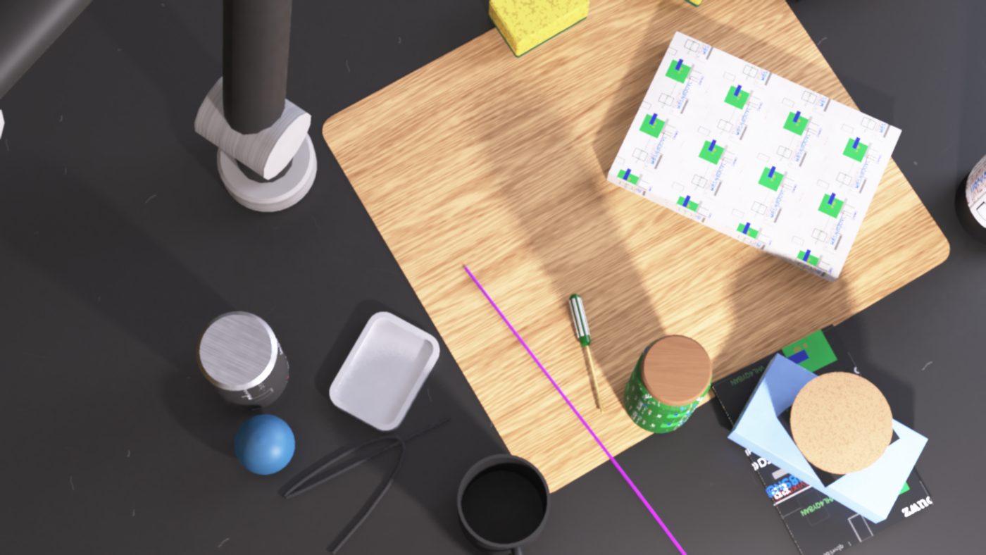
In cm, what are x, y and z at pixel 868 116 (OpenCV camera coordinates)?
(37.7, -16.2, 167.0)

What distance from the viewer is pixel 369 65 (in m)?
1.700

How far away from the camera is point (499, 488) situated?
158.9cm

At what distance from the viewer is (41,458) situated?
1595 mm

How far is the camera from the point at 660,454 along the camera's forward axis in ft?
5.263

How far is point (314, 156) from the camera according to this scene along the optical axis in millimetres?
1645

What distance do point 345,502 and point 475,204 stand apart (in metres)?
0.322

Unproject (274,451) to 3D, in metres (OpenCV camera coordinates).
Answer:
(-0.204, 0.162, 1.547)

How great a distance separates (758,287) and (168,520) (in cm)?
61.7

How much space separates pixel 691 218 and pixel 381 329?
0.329 m

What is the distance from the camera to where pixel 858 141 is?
166.3cm

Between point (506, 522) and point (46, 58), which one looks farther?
point (46, 58)

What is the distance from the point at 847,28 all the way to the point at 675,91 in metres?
0.200

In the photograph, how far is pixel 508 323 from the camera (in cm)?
163.0

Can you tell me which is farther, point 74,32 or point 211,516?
point 74,32

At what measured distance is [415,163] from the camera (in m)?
1.673

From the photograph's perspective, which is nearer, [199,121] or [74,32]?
[199,121]
